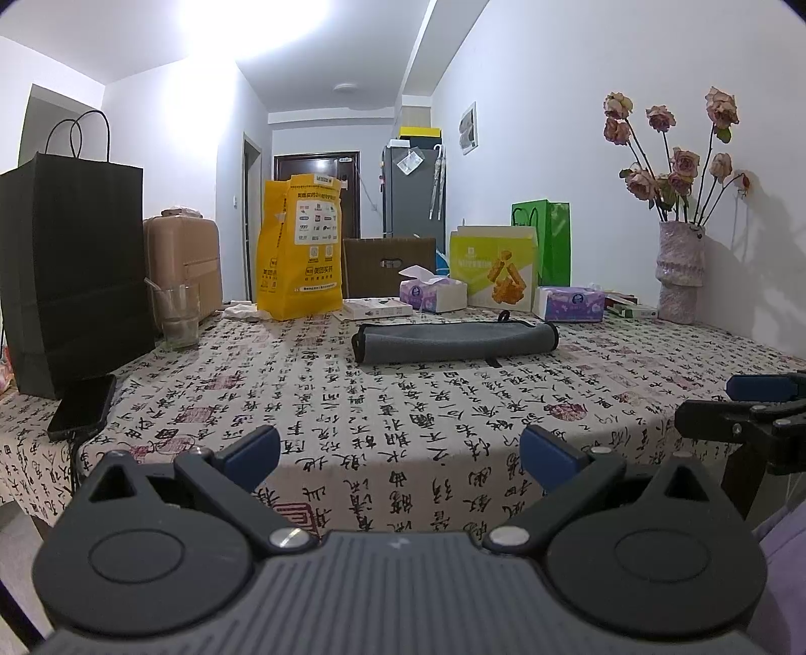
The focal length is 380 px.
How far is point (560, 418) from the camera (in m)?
0.331
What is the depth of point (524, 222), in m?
0.929
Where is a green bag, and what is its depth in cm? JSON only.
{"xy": [547, 217], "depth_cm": 84.4}
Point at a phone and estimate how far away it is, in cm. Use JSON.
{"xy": [85, 405], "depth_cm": 31.1}
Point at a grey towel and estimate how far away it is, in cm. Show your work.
Pixel: (423, 342)
Endpoints: (352, 345), (558, 339)
Span in the image = √((558 − 352)² + (345 − 339)²) = 206 px
Real span ≈ 29.8 cm
Depth = focal length × real span / span in the image = 380 × 29.8 / 206 = 55.0 cm
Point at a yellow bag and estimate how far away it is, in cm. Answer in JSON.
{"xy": [300, 235], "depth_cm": 74.1}
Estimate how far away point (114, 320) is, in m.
0.456
